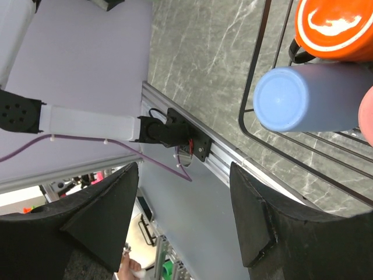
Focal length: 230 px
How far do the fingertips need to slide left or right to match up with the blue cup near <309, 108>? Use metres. 0.107 m right to line up with the blue cup near <309, 108>.
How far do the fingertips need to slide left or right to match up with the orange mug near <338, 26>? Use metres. 0.137 m right to line up with the orange mug near <338, 26>.
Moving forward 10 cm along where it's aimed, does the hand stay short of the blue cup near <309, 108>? No
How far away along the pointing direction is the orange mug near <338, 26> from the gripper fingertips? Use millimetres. That'd be 127 mm.
